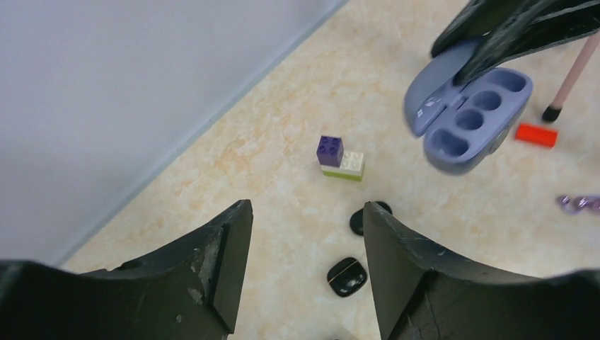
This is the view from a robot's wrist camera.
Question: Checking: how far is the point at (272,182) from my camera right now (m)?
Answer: 0.539 metres

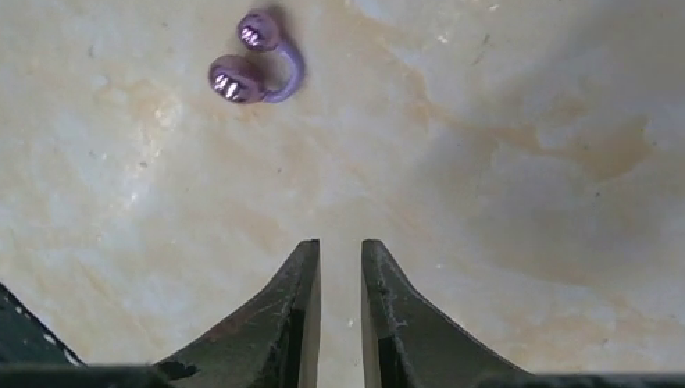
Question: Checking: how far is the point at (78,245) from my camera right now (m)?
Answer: 0.286 metres

